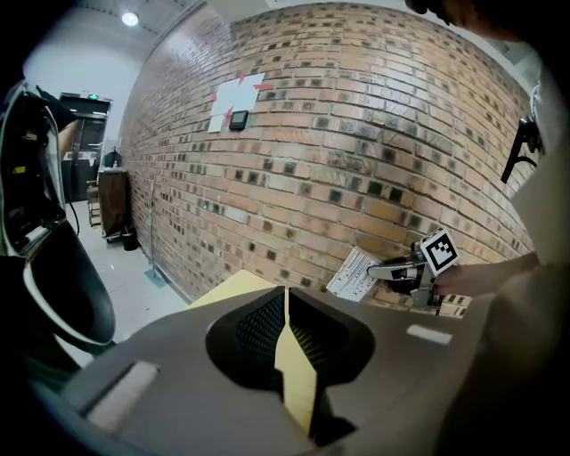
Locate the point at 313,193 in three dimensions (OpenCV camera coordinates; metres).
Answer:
(0.098, -0.110, 0.463)

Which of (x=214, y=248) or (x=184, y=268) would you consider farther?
(x=184, y=268)

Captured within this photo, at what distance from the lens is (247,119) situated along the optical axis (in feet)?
1.614

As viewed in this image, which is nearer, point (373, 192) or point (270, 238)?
point (373, 192)

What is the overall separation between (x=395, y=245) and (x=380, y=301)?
0.246 meters

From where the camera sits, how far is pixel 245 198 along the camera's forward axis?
1.854 feet

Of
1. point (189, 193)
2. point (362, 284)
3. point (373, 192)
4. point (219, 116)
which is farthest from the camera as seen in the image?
point (189, 193)

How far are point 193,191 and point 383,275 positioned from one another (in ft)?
3.039

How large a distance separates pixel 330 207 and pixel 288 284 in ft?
1.248

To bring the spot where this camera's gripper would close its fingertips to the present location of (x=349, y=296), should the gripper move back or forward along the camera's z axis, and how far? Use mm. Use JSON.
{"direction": "forward", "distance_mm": 194}

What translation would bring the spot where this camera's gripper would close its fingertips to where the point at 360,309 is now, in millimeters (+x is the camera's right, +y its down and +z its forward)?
(34, -5, -47)

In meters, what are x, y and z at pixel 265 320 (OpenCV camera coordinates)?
(-0.013, 0.060, 0.074)

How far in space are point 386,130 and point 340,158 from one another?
0.195 metres

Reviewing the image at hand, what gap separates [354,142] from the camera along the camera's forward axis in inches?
14.93

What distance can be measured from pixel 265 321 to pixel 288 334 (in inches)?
16.40

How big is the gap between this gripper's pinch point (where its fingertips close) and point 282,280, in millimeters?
510

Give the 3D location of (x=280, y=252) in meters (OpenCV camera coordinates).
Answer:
(-0.025, 0.117, 0.554)

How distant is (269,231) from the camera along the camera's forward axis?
0.554 metres

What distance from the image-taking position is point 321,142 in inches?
16.39

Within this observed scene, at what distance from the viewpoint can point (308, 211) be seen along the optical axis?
1.579 ft

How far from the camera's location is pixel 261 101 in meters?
0.454

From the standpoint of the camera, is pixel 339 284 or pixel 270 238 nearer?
pixel 339 284

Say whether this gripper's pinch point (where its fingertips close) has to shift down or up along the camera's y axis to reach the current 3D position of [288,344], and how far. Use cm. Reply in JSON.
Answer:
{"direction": "down", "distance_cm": 31.3}

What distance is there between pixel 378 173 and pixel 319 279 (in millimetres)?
448

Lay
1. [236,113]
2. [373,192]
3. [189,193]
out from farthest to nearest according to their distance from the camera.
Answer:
[189,193], [236,113], [373,192]

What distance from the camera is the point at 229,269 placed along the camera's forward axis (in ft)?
2.258

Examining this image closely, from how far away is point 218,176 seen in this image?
1.964 feet
